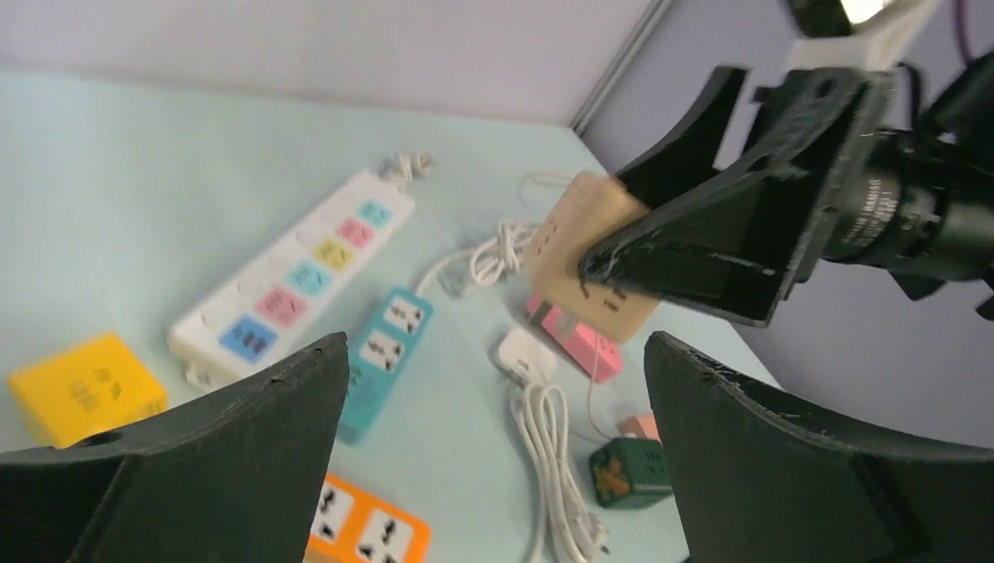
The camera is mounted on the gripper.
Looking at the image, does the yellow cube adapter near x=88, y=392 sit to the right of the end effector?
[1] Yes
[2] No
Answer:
2
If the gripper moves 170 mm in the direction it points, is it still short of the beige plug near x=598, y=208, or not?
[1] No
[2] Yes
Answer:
1
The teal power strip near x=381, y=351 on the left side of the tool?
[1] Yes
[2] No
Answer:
1
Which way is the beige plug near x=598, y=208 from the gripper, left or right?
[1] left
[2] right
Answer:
2
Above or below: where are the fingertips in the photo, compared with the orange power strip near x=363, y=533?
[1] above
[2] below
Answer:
1
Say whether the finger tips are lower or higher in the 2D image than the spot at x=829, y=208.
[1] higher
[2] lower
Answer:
2
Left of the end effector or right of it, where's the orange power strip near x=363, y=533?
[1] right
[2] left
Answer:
2
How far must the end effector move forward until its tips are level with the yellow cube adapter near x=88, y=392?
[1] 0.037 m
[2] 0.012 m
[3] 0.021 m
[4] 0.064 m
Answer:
4
